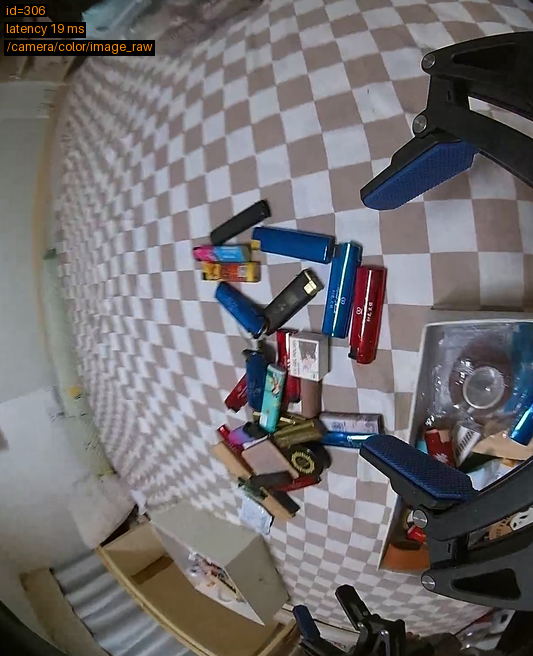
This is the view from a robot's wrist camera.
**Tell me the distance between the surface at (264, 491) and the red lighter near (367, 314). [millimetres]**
312 mm.

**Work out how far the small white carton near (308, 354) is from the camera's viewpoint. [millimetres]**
235 mm.

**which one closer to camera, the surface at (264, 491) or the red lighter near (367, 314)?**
The red lighter near (367, 314).

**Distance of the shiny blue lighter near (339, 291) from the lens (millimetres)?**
211 mm.

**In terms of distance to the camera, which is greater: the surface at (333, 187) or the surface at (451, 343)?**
The surface at (333, 187).

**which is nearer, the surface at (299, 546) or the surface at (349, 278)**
The surface at (349, 278).

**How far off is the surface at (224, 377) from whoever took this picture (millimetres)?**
339 mm.

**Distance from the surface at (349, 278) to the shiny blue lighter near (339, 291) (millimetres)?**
13 mm.

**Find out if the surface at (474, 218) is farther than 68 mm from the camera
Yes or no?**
Yes.

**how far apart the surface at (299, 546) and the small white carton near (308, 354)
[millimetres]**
386 mm.

